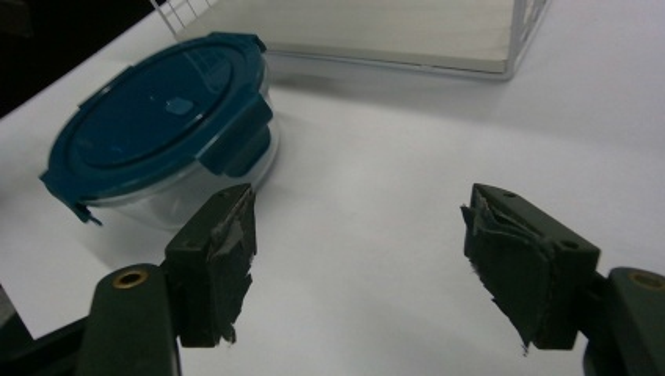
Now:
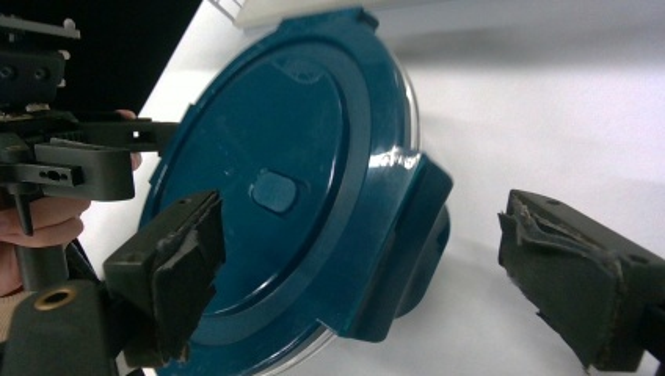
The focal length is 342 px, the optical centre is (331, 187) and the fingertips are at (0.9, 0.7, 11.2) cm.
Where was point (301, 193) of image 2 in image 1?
[196, 108]
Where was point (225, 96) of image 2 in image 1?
[159, 65]
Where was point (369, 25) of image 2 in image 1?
[259, 47]
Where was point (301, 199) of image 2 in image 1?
[195, 110]
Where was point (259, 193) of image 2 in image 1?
[170, 107]
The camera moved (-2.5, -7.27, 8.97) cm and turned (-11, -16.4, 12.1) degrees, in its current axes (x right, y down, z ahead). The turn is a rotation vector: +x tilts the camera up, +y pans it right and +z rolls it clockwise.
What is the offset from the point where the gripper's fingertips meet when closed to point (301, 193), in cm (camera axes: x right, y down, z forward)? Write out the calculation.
In image 1: (196, 108)
Lens distortion: small
With the camera's turn undone = (196, 108) rotated by (11, 16.4, -12.1) degrees = (276, 64)
Shift in y = 64 - 193 = -129 px
Pixels from centre = 64 - 187 = -123 px
Depth = (focal length × move down - pixels from centre × move ahead) / shift = (342 × (-7.27) - (-123) × 8.97) / (-129) = (-2486.34 - (-1103.31)) / (-129) = -1383.03 / (-129) = 10.7 cm
Right of the camera = (x - centre x) × depth / focal length = (301 - 331) × 10.7 / 342 = -0.9 cm
Down from the camera = (y - centre y) × depth / focal length = (193 - 187) × 10.7 / 342 = 0.2 cm
Offset = (right, down, depth) - fingertips = (-0.9, 0.2, 10.7) - (0.9, 0.7, 11.2) = (-1.8, -0.5, -0.5) cm
Between the fingers? yes
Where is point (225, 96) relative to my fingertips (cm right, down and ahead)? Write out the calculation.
In image 1: (159, 65)
Lens distortion: small
With the camera's turn undone = (159, 65) rotated by (11, 16.4, -12.1) degrees = (233, 32)
Shift in y = 32 - 96 = -64 px
Pixels from centre = 32 - 187 = -155 px
Depth = (focal length × move down - pixels from centre × move ahead) / shift = (342 × (-7.27) - (-155) × 8.97) / (-64) = (-2486.34 - (-1390.35)) / (-64) = -1095.99 / (-64) = 17.1 cm
Right of the camera = (x - centre x) × depth / focal length = (225 - 331) × 17.1 / 342 = -5.3 cm
Down from the camera = (y - centre y) × depth / focal length = (96 - 187) × 17.1 / 342 = -4.6 cm
Offset = (right, down, depth) - fingertips = (-5.3, -4.6, 17.1) - (0.9, 0.7, 11.2) = (-6.2, -5.3, 5.9) cm
Between the fingers? no
